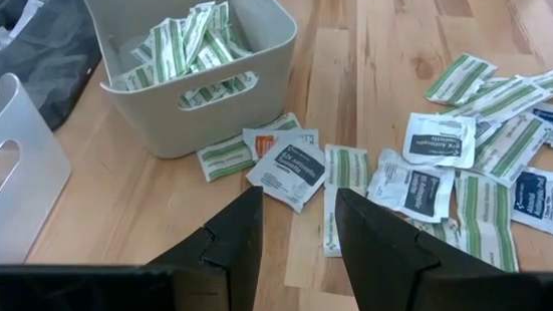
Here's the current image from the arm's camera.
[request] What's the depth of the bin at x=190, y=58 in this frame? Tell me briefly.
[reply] The camera is 28 cm from the bin at x=190, y=58.
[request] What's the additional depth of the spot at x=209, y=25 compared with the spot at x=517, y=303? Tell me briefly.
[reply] About 26 cm further away.
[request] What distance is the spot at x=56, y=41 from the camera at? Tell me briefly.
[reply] Maybe 30 cm.
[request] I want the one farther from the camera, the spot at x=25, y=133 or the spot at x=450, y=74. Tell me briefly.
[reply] It's the spot at x=450, y=74.
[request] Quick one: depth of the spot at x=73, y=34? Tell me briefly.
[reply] Maybe 31 cm.
